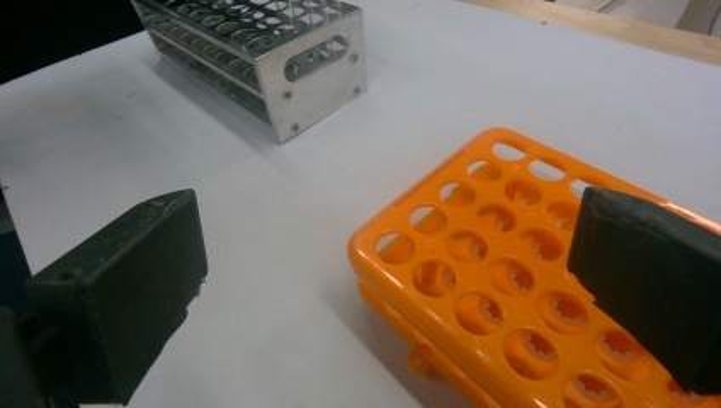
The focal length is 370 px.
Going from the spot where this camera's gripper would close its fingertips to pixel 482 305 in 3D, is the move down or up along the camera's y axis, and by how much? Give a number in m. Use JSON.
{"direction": "down", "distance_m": 0.034}

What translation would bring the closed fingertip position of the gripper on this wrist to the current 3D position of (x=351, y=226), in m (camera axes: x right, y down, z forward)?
(-0.015, 0.008, 0.127)

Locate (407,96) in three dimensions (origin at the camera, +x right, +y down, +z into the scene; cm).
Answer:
(4.2, -9.6, 33.0)

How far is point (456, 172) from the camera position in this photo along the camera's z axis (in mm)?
194

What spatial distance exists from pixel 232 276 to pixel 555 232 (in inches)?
6.99

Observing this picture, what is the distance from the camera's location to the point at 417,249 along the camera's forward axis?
165mm

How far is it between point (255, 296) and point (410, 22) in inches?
14.07

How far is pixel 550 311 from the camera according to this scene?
0.141 m

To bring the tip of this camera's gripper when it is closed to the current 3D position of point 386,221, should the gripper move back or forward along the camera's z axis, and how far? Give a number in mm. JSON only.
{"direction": "forward", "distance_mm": 65}

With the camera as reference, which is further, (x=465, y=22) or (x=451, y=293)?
(x=465, y=22)

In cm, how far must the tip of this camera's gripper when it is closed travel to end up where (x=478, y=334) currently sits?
6.2

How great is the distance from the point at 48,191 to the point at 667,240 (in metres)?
0.379

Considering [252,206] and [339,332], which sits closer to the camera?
[339,332]

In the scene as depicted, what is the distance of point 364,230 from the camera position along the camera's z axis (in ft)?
0.575

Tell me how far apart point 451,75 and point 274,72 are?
16.9 centimetres

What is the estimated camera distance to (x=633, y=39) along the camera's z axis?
39.0 cm

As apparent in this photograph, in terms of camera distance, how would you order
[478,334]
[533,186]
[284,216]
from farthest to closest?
[284,216]
[533,186]
[478,334]

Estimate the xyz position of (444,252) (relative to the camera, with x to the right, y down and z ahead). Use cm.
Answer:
(3.7, 2.1, 16.3)

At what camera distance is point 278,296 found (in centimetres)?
21.2

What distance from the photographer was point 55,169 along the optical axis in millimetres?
310

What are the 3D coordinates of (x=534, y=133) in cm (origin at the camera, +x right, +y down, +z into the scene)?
(13.3, -5.3, 28.0)

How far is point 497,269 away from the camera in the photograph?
15.7cm

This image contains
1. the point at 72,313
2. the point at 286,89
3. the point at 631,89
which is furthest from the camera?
the point at 631,89

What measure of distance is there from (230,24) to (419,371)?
28.3 centimetres

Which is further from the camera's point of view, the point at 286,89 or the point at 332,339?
the point at 286,89

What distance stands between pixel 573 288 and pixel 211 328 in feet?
0.588

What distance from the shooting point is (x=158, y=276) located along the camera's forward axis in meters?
0.069
